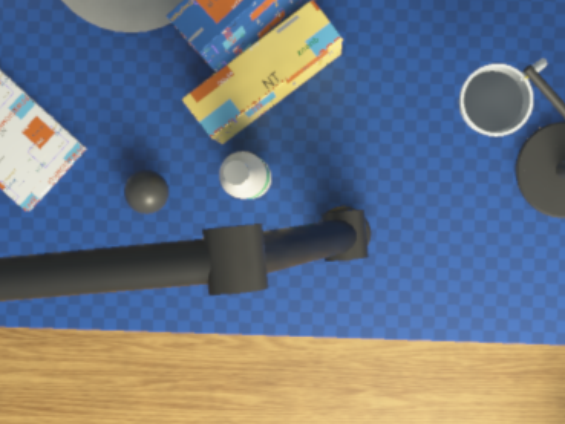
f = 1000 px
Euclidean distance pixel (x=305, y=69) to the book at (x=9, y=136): 1.4 ft.
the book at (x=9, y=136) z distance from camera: 4.7 ft.
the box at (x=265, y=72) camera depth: 4.3 ft.
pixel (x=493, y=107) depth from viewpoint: 4.2 ft.
